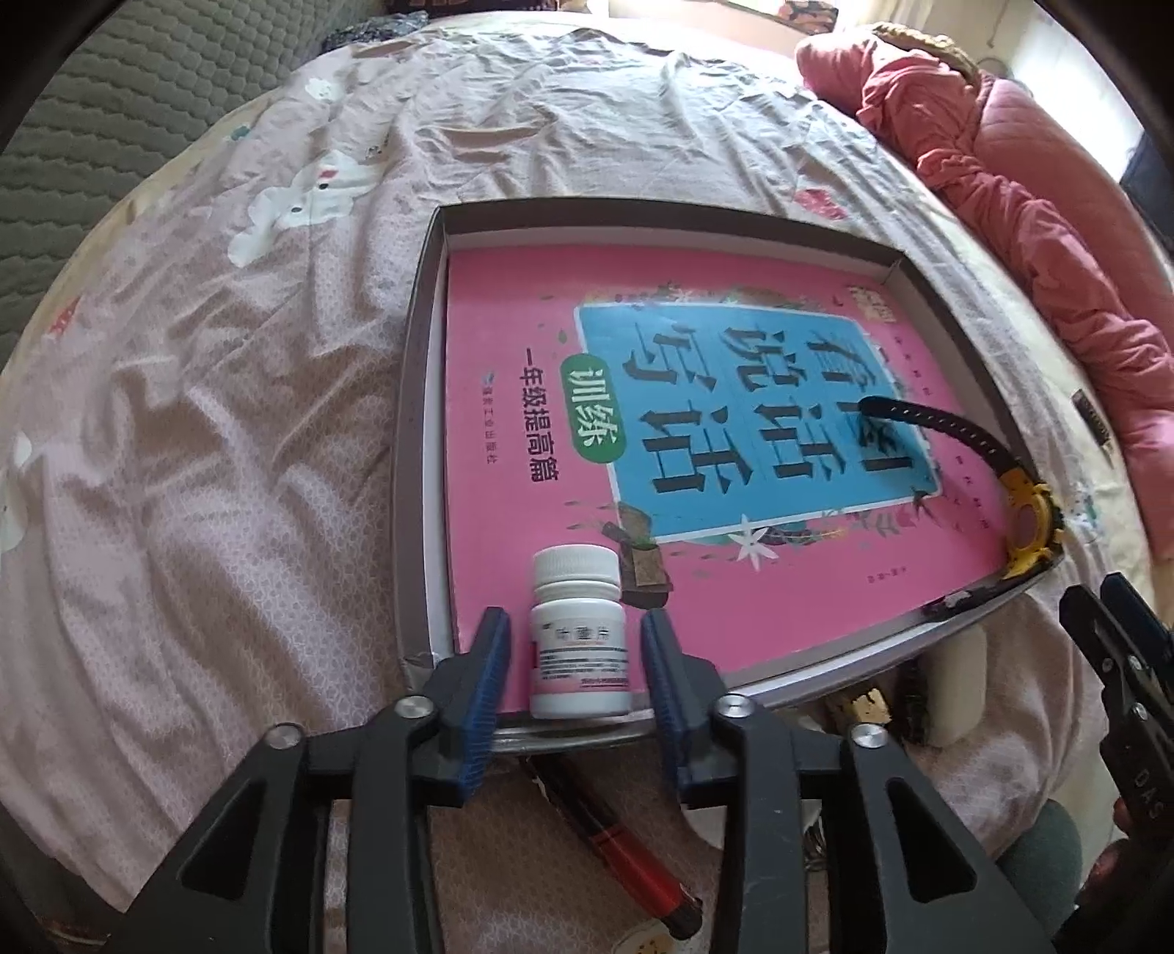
Prompt: Jaw opening for the pill bottle located at 577,617?
A) 40 mm
B) 24 mm
Response: B) 24 mm

Prompt: The pill bottle located at 577,617 — depth?
A) 112 mm
B) 424 mm
C) 218 mm
Response: A) 112 mm

Prompt: please estimate depth for the red pen located at 637,869
A) 286 mm
B) 98 mm
C) 167 mm
D) 490 mm
Response: B) 98 mm

